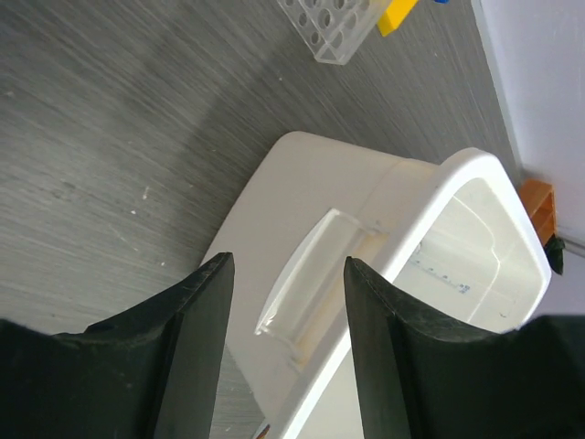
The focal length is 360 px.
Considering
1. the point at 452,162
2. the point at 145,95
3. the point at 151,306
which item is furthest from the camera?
the point at 145,95

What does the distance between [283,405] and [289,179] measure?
0.16m

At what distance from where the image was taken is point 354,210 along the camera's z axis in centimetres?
22.2

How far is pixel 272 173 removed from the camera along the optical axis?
30.3cm

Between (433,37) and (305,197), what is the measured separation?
0.878 ft

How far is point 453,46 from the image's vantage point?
41.4 cm

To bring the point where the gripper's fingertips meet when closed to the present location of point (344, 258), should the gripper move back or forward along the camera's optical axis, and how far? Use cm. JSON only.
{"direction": "forward", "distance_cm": 5.8}

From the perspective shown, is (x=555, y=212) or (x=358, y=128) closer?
(x=358, y=128)

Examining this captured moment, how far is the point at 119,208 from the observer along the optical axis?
0.875 feet

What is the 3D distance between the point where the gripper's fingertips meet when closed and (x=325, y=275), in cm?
6.6

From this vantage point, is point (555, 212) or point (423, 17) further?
point (555, 212)

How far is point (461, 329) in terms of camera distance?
0.07 meters

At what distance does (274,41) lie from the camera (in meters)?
0.28

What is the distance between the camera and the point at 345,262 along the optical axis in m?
0.14

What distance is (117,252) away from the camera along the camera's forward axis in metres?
0.28

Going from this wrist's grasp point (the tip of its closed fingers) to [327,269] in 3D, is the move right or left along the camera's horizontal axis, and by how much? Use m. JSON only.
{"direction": "right", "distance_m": 0.023}

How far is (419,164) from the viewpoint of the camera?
0.22 meters

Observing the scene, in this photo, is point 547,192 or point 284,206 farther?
point 547,192

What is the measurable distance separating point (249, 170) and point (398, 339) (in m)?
0.27

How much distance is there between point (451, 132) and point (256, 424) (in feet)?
1.58

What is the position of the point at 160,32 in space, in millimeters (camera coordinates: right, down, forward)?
(-88, -125, 235)

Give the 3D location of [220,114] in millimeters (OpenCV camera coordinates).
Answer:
(-57, -84, 283)

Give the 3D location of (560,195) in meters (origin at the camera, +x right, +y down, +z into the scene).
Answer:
(0.537, -0.052, 0.710)

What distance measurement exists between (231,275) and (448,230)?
0.34 meters

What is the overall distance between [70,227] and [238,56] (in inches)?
6.91

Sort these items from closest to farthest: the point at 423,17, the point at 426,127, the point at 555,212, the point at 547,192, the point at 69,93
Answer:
the point at 69,93 < the point at 423,17 < the point at 426,127 < the point at 547,192 < the point at 555,212

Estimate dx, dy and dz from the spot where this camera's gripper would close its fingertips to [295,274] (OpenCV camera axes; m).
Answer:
(0.004, 0.014, 0.055)
